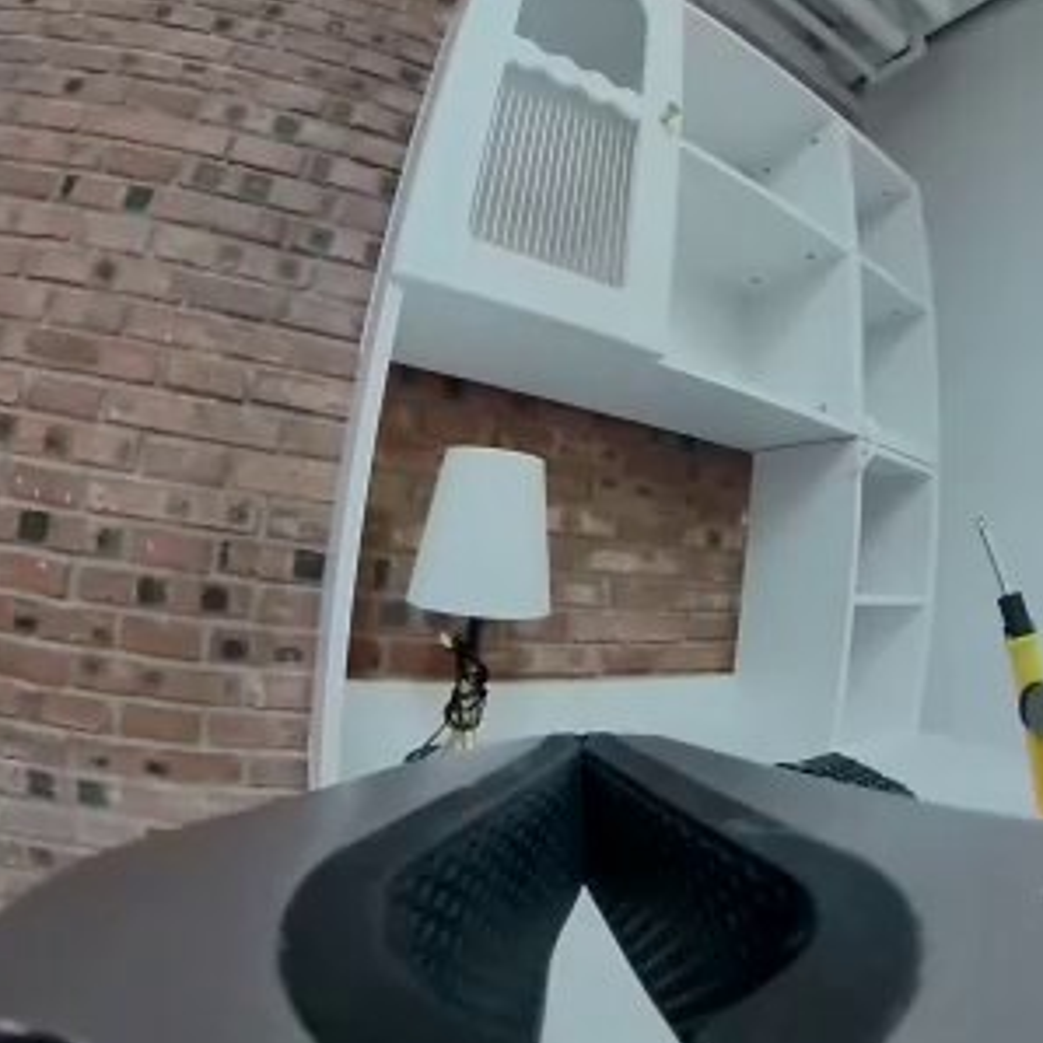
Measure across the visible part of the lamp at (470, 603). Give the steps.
Actual size ≈ 14.1 cm
Edge pixels: (411, 603), (547, 603)
Size in the image = 547 - 411 = 136 px
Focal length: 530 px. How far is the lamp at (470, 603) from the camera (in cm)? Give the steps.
Distance from the camera = focal length × actual size / size in the image = 530 × 14.1 / 136 = 54.9 cm
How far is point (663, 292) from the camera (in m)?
0.576
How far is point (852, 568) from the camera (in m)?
0.750
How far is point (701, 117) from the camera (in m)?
0.870
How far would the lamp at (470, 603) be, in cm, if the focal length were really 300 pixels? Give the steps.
Distance from the camera = focal length × actual size / size in the image = 300 × 14.1 / 136 = 31.1 cm
